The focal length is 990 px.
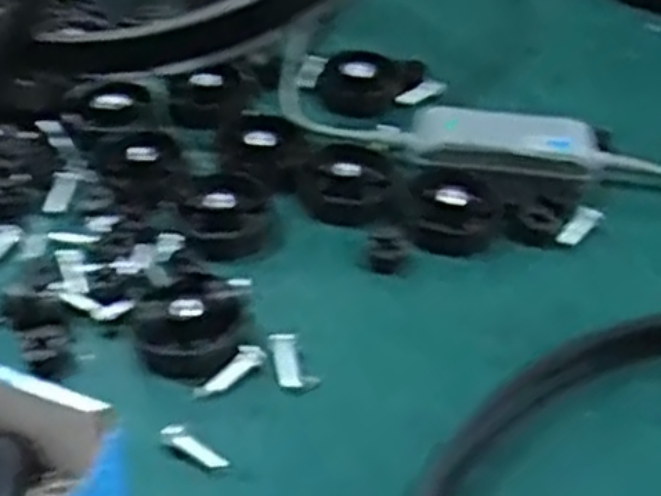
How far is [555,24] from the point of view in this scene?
2.913ft

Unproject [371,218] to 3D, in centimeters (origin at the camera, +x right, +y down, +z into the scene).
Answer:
(2.7, -1.9, 64.4)

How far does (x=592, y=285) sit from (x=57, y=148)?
379 mm

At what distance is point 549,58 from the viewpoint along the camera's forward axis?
839mm

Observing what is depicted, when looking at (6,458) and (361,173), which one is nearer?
(6,458)

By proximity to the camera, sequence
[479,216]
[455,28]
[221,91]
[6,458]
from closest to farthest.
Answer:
[6,458]
[479,216]
[221,91]
[455,28]

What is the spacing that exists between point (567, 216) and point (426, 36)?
10.07 inches

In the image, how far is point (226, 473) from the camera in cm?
50.2

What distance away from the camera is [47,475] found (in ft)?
1.571

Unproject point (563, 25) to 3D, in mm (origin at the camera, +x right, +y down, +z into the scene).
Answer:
(210, -201, 884)

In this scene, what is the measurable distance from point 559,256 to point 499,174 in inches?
2.72

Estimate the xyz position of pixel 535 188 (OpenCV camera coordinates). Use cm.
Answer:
(13.6, -4.0, 65.7)

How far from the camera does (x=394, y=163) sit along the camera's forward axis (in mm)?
680

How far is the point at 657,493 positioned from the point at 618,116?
358mm

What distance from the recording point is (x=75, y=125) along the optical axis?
0.703 m

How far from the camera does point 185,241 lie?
622mm

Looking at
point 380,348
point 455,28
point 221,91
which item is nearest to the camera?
point 380,348

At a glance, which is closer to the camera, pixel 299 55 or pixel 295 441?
pixel 295 441

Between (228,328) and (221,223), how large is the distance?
0.291 ft

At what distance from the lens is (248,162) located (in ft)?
2.213

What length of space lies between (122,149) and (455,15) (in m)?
0.356

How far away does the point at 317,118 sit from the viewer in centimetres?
74.5

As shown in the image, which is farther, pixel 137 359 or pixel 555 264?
pixel 555 264
